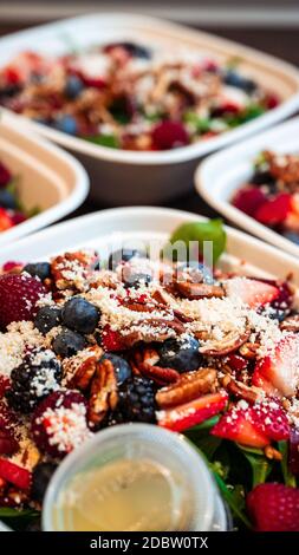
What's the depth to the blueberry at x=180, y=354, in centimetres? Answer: 48.7
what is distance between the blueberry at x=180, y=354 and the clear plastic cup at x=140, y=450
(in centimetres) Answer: 6.7
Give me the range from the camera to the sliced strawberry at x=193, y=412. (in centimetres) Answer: 46.6
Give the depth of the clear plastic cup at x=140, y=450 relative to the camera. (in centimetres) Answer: 42.9
